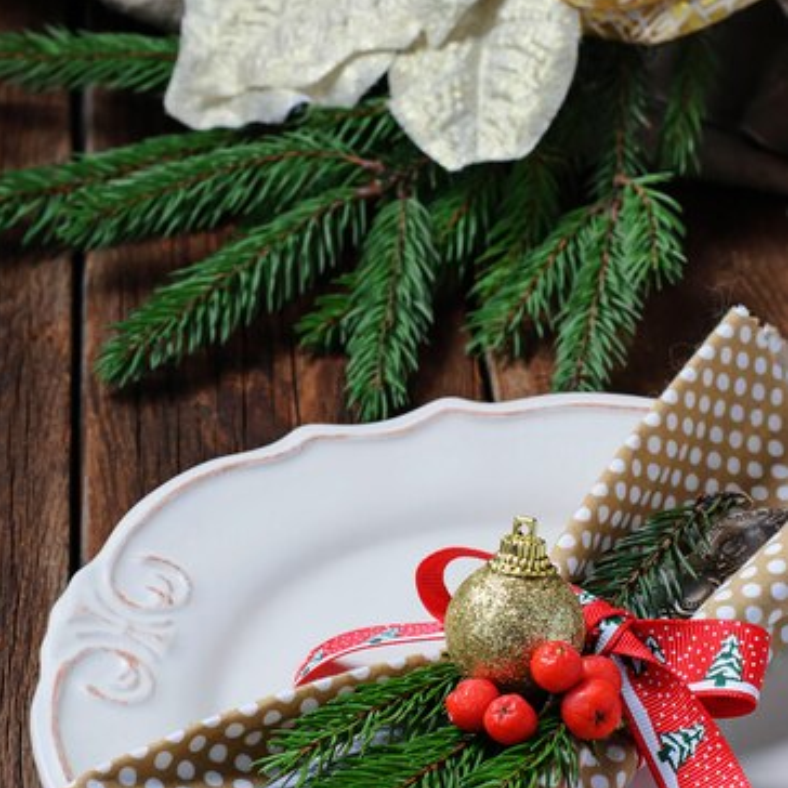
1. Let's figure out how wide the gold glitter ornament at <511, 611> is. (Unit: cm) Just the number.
3.8
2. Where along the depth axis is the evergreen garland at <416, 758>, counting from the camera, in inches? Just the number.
30.9
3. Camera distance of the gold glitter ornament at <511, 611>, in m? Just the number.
0.791
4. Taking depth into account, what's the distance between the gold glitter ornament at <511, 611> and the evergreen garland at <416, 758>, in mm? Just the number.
49
